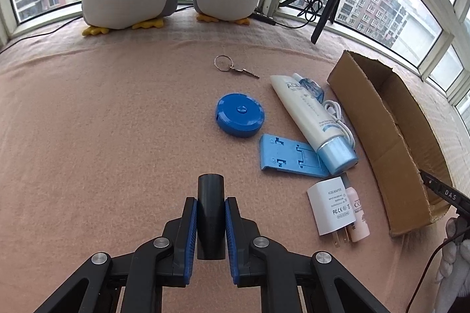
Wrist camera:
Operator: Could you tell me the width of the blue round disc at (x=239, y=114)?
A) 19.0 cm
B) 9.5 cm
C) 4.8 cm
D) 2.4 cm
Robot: C
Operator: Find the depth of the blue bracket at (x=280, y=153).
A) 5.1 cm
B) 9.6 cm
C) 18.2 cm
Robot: C
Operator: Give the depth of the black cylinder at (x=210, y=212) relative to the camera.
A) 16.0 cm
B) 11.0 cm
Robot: B
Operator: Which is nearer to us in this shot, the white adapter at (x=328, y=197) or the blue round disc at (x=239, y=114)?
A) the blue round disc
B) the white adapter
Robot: B
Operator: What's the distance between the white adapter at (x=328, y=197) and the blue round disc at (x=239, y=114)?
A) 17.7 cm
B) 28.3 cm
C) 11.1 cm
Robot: C
